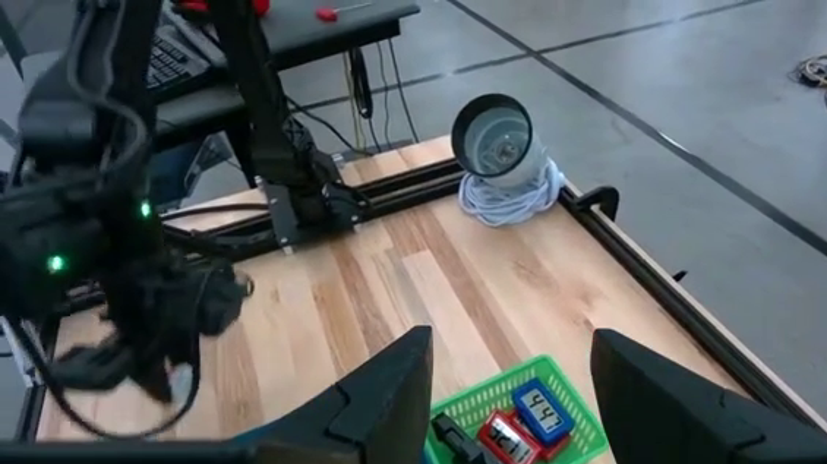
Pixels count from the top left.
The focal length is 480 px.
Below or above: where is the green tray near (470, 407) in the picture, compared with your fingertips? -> The green tray near (470, 407) appears below the fingertips in the picture.
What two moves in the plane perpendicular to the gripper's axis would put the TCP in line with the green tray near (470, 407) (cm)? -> It's 1.1 centimeters left and 24.7 centimeters down.
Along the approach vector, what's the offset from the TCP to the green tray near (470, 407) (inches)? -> About 12.1 inches.
